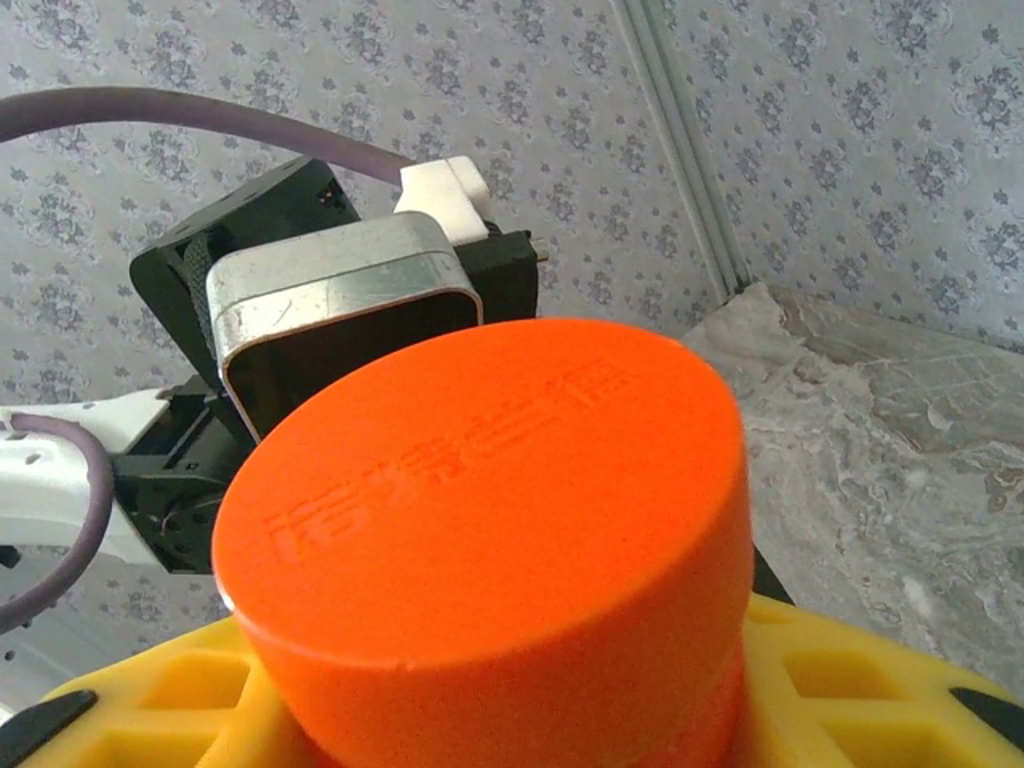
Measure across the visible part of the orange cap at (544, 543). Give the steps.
Real span ≈ 4.8 cm
Endpoints: (213, 543), (751, 543)
Apparent span = 751 - 213 = 538 px
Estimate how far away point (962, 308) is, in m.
0.606
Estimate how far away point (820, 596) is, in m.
0.474
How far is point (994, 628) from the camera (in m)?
0.404
